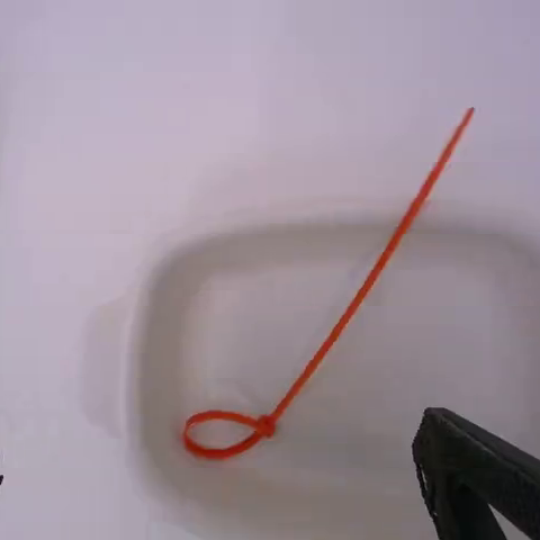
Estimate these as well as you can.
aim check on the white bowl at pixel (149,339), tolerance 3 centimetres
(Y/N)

N

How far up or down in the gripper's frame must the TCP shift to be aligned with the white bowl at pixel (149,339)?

down by 4.8 centimetres

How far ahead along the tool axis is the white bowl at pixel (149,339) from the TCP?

10.8 centimetres

